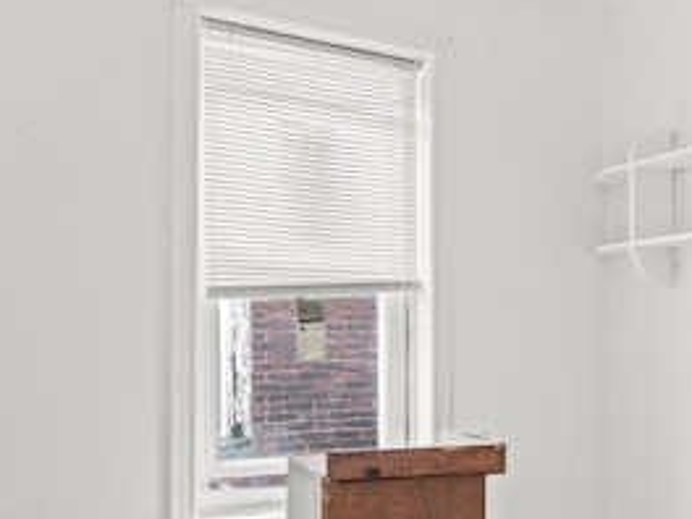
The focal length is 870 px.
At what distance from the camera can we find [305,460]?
2.33 metres

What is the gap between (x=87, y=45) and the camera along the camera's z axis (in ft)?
8.78

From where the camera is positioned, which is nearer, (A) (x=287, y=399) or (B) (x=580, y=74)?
(A) (x=287, y=399)

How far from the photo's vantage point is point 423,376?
3.19 meters

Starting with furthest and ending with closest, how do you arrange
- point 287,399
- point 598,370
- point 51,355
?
point 598,370, point 287,399, point 51,355

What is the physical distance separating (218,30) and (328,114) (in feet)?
1.50

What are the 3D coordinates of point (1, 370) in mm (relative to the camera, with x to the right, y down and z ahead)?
(-967, 320, 2479)

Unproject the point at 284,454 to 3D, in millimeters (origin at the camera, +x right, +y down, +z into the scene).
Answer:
(-212, 682, 2973)

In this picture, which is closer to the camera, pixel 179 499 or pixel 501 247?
pixel 179 499

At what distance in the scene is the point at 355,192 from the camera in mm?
3145

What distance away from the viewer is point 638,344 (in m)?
3.45

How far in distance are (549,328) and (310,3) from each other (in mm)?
1529

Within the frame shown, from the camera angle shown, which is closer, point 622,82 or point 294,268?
point 294,268

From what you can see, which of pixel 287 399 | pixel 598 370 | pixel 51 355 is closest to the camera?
pixel 51 355

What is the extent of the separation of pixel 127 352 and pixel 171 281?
256mm

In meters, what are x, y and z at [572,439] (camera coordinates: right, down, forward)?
(0.93, 0.74, 3.46)

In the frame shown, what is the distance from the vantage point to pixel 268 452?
2950mm

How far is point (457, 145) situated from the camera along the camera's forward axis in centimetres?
331

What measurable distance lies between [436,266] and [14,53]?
1539mm

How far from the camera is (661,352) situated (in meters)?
3.34

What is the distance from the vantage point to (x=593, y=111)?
3652mm

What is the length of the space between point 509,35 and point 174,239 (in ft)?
5.27

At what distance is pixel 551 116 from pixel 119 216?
180 cm
